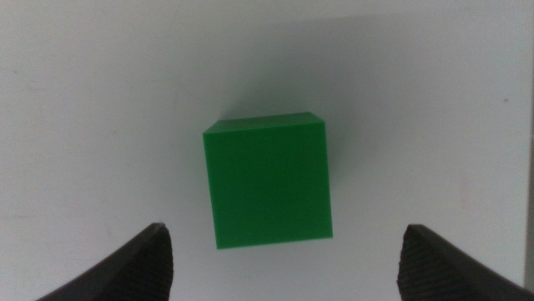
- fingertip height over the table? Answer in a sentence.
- The fingertips are 86 mm off the table.
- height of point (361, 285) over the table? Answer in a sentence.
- Measured up from the table, point (361, 285) is at 0 mm.
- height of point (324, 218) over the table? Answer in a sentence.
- Point (324, 218) is 52 mm above the table.
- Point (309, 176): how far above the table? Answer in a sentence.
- Relative to the table, the height of point (309, 176) is 52 mm.
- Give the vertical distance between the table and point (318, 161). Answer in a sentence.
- Point (318, 161) is 52 mm above the table.
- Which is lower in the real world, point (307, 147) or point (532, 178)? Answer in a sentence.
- Of point (307, 147) and point (532, 178), point (532, 178) is lower.
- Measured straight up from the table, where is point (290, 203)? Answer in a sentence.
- Point (290, 203) is 52 mm above the table.
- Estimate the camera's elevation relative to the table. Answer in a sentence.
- The camera is 198 mm above the table.
